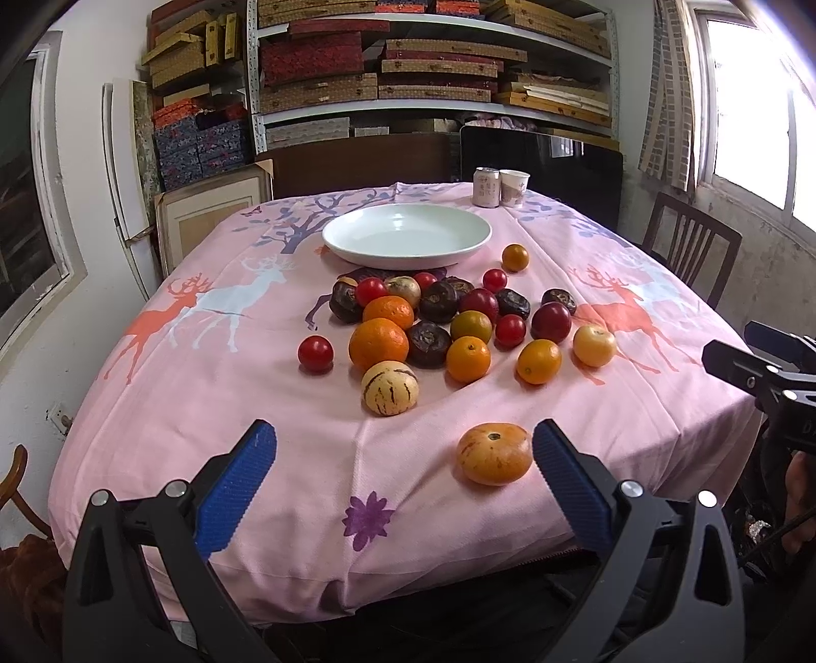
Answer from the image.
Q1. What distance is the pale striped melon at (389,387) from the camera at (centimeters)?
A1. Around 21.0 cm.

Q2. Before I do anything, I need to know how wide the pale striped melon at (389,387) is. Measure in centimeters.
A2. About 4.0 cm across.

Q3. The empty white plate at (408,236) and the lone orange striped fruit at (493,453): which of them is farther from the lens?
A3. The empty white plate is further.

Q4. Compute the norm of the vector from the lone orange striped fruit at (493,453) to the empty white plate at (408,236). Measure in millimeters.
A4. I'd say 408 mm.

